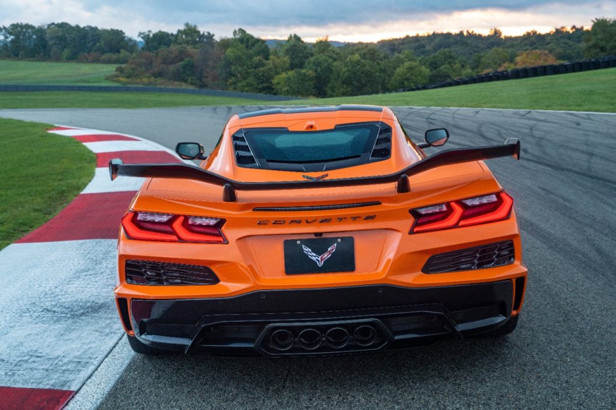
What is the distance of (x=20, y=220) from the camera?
264 inches

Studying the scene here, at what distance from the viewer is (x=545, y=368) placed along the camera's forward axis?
121 inches

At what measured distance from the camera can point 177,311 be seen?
2.86 meters

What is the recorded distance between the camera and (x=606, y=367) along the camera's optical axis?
10.0 ft

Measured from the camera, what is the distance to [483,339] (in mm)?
3441

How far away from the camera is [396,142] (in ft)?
11.9

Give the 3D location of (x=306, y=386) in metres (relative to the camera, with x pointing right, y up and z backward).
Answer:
(-0.01, -0.87, -3.00)

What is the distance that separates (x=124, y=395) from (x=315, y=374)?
92 cm

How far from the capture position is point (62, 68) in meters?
79.6

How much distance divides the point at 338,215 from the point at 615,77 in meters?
28.3

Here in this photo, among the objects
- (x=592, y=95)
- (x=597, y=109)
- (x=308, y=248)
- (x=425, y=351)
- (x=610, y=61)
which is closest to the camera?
(x=308, y=248)

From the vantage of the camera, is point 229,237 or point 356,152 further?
point 356,152

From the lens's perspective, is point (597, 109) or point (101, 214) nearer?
point (101, 214)

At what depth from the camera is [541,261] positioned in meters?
4.79

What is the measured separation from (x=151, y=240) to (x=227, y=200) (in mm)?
406

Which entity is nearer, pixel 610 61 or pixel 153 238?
pixel 153 238

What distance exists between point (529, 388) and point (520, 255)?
61 cm

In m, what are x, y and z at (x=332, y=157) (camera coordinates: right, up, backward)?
(0.14, 0.26, -3.50)

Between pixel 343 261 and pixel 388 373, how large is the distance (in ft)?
2.38

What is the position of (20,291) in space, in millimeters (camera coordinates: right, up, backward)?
(-2031, -613, -4438)

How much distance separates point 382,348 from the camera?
2.82m

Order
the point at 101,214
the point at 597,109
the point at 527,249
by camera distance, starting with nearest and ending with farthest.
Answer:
the point at 527,249 < the point at 101,214 < the point at 597,109

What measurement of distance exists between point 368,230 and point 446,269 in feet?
1.33
